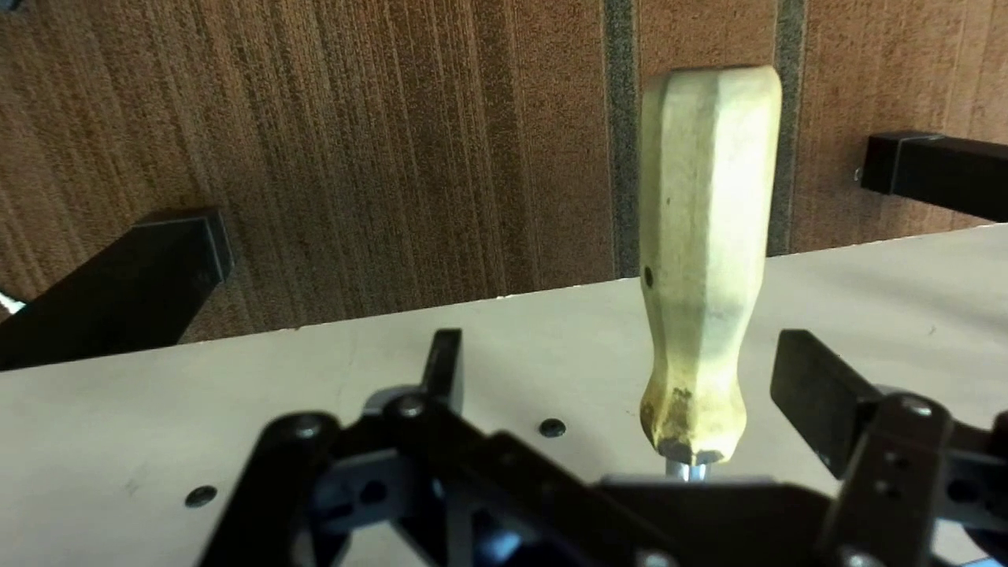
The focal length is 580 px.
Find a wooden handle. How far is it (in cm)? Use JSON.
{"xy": [709, 107], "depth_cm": 14.1}
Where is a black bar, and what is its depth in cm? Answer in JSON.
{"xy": [120, 308], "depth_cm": 60.9}
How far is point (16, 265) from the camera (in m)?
0.887
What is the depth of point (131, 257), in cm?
72.4
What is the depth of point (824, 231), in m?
1.193
